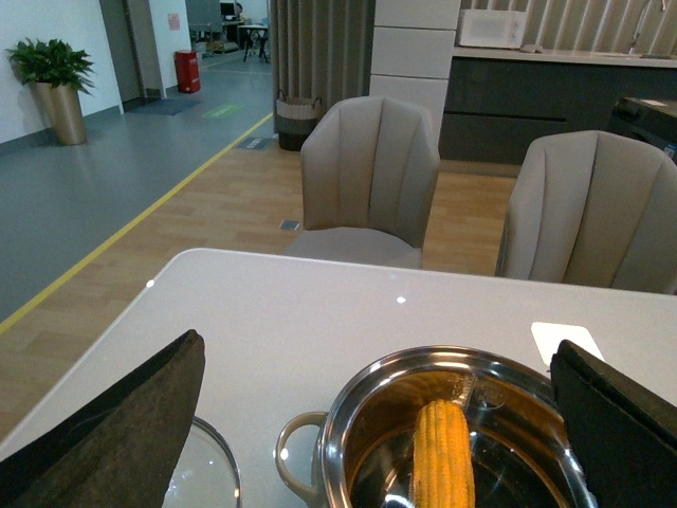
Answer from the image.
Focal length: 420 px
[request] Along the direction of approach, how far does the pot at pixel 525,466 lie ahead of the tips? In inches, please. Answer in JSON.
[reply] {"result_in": 6.4}
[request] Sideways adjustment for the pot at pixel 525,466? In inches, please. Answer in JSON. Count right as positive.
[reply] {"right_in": 6.5}
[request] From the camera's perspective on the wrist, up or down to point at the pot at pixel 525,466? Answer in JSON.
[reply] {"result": "down"}
